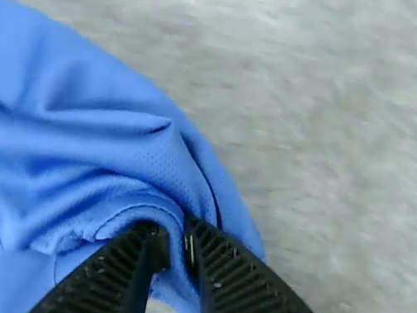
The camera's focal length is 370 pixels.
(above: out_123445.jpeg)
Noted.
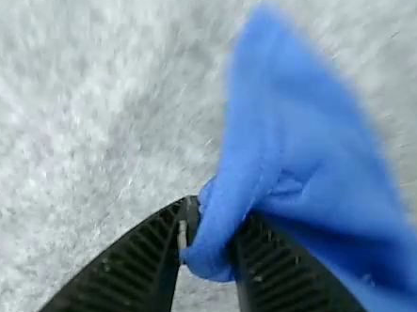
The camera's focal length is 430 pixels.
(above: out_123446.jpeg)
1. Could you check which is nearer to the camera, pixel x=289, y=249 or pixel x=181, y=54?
pixel x=289, y=249
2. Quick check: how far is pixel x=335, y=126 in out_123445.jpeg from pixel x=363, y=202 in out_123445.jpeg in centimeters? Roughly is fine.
5 cm
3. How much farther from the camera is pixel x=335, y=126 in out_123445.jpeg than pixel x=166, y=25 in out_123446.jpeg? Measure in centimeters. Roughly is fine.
3 cm
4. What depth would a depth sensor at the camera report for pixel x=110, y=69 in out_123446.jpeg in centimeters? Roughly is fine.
19 cm
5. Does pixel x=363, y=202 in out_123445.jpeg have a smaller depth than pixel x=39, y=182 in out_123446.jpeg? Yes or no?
no
